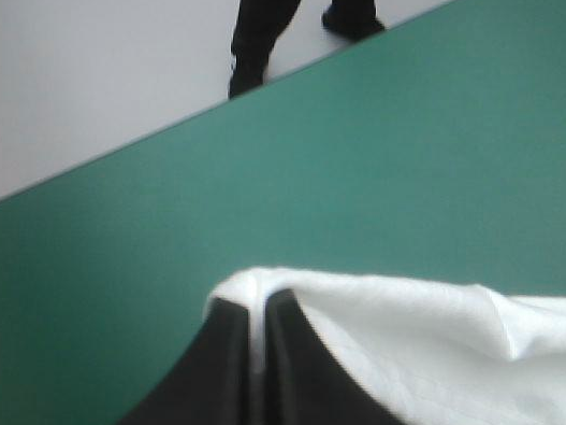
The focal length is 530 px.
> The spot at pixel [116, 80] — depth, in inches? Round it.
It's about 64 in away.
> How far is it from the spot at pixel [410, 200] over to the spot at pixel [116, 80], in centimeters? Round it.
About 137 cm.
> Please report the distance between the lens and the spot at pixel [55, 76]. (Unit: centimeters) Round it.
It's roughly 165 cm from the lens.
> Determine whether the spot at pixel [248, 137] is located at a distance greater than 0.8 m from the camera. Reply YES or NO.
NO
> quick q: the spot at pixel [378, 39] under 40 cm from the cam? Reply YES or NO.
NO
